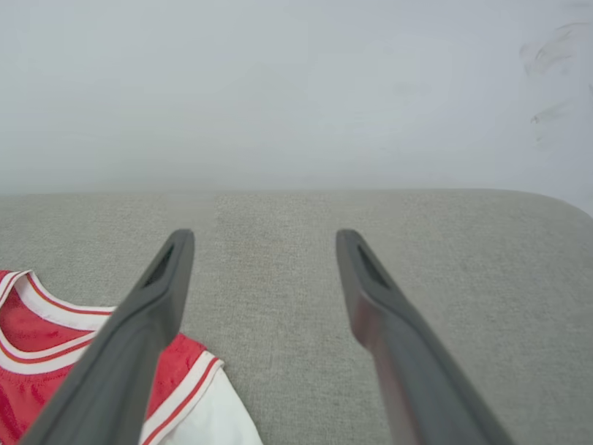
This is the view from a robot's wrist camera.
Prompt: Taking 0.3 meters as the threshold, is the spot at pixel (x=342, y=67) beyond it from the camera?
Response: yes

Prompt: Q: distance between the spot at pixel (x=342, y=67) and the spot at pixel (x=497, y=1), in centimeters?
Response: roughly 20.4 centimeters

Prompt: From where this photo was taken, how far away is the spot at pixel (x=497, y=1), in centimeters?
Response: roughly 46.2 centimeters

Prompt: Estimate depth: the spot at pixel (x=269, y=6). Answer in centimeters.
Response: roughly 47.9 centimeters

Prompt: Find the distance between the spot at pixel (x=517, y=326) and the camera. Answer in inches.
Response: roughly 10.9 inches

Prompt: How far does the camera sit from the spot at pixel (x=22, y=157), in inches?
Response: roughly 25.8 inches

